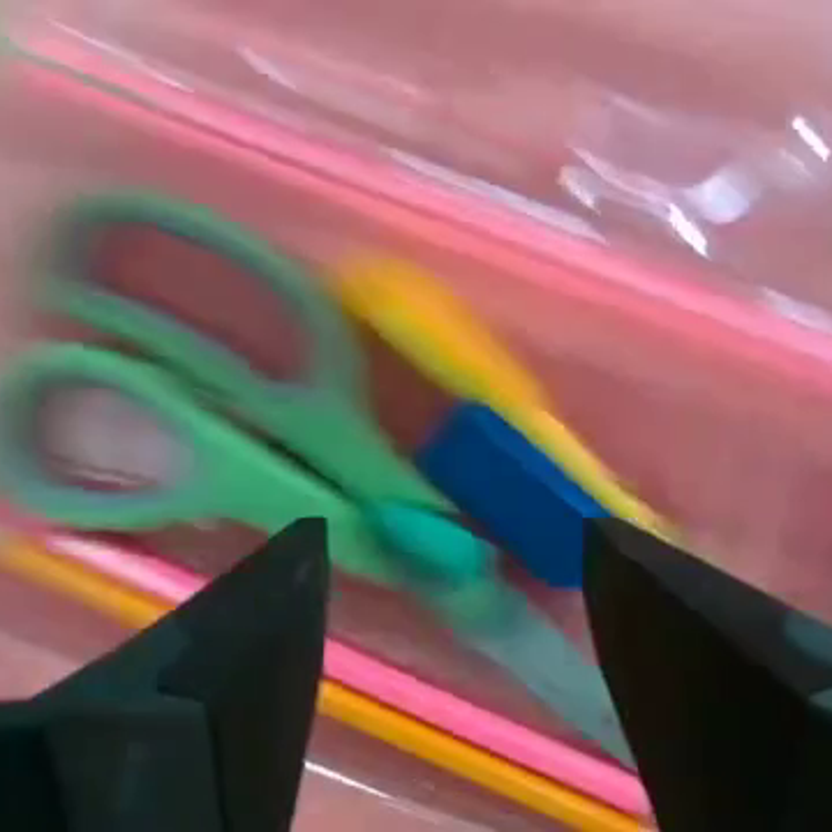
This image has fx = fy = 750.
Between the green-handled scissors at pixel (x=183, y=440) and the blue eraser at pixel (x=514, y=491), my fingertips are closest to the blue eraser.
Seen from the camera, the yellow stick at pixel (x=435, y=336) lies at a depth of 16 cm.
